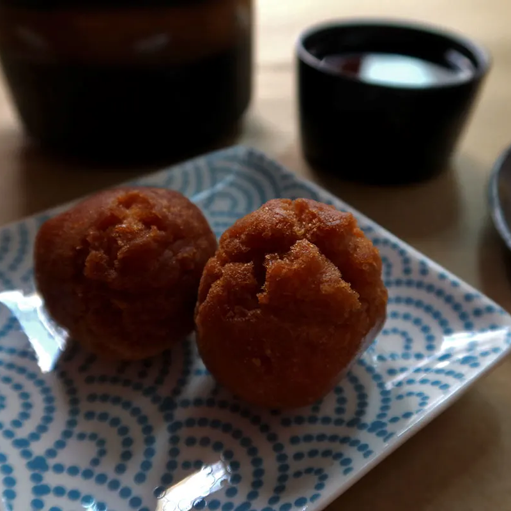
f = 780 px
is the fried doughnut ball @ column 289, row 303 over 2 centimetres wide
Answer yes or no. Yes
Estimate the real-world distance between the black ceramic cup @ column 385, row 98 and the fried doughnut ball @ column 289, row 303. Roughly 9.5 centimetres
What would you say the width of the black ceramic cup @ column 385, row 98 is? Roughly 6.2 centimetres
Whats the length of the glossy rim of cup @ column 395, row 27 Roughly 6.6 centimetres
